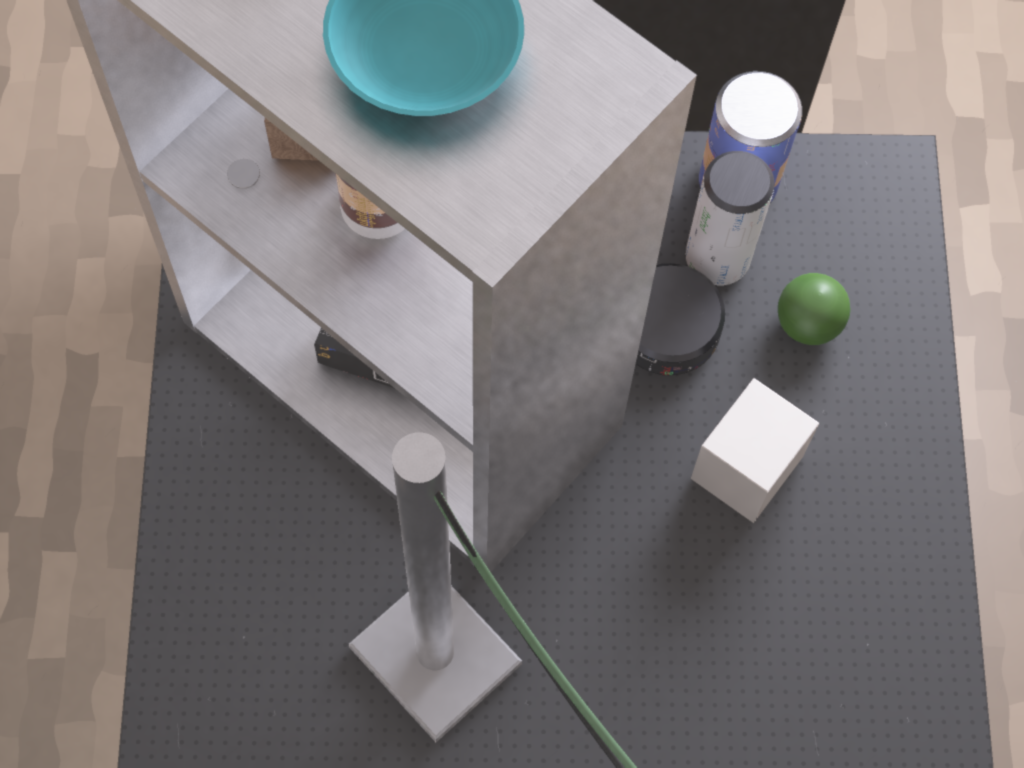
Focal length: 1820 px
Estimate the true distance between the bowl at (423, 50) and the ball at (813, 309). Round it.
about 2 feet
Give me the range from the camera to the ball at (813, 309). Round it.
about 5 feet
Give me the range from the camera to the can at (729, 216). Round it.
about 4 feet
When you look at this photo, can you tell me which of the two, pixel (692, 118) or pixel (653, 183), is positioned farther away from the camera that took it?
pixel (692, 118)
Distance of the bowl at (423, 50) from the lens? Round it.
about 3 feet
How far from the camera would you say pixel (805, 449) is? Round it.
about 5 feet
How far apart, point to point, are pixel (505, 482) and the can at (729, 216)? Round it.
about 1 foot
